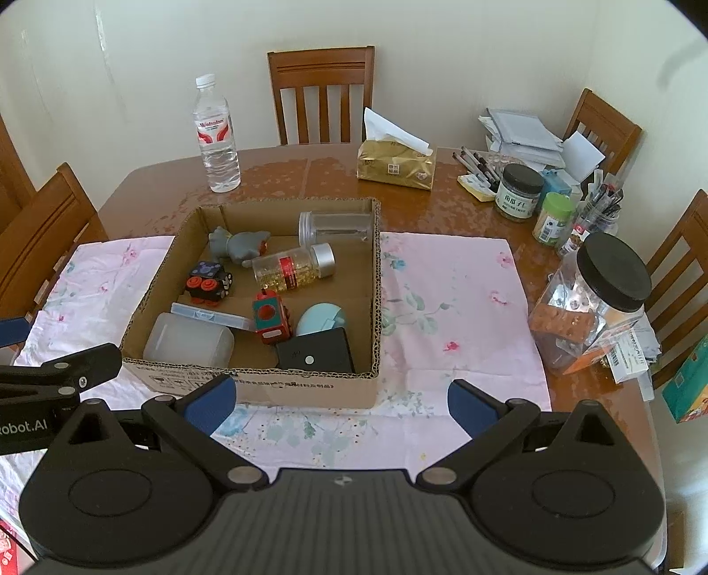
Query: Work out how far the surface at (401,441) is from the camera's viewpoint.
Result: 0.291m
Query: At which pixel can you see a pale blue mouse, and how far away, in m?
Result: (320,319), 0.331m
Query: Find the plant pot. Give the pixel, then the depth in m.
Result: I don't see a plant pot.
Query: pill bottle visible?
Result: yes
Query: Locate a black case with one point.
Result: (317,351)
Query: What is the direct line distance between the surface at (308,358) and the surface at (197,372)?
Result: 0.103m
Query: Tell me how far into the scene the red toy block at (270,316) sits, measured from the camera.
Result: 0.315m
